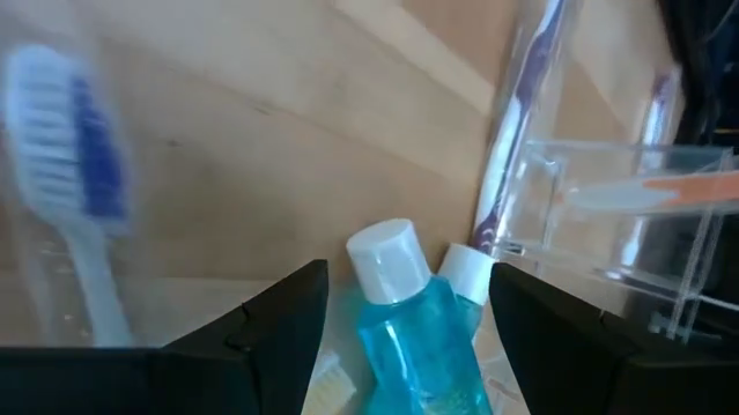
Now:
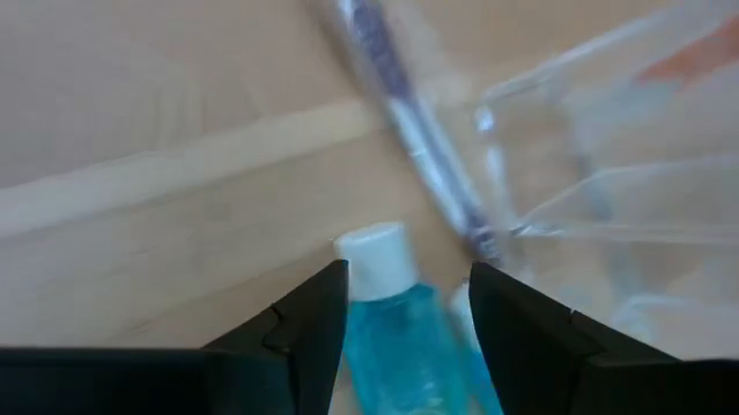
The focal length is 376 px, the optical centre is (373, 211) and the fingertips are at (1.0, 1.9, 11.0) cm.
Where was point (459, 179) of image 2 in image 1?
[503, 188]
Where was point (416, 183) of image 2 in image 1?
[481, 168]
